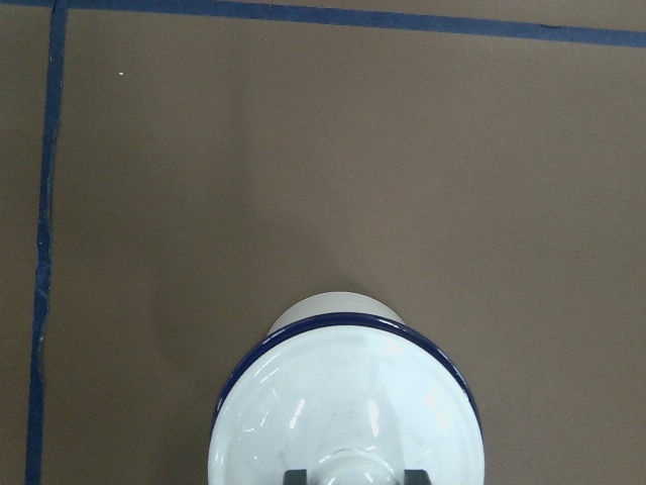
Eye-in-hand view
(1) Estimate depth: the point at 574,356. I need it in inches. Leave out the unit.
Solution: 11.6
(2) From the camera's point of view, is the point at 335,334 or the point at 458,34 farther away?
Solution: point at 458,34
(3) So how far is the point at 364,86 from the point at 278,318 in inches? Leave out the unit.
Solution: 6.0
